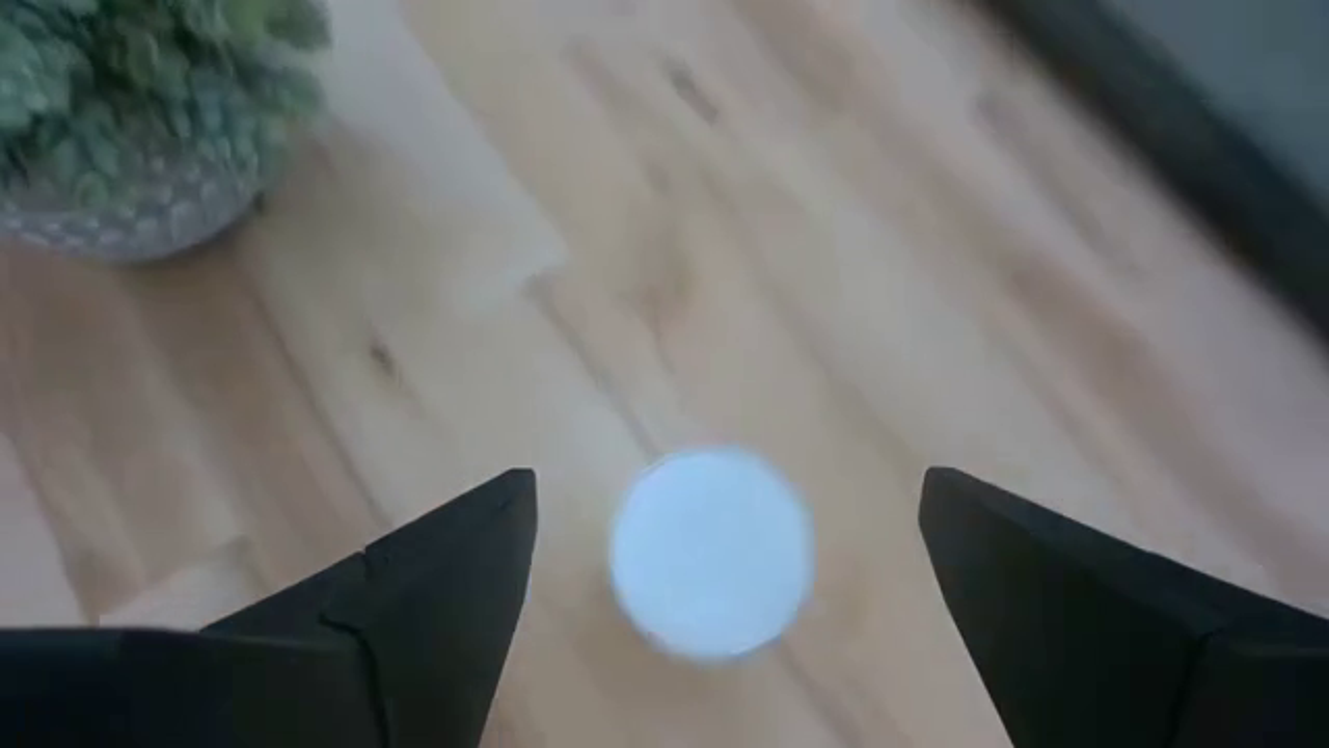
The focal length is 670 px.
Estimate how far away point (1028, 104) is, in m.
0.29
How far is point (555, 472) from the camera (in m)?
0.21
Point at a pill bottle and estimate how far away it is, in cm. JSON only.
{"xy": [709, 553], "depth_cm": 14.2}
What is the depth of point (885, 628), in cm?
20.4
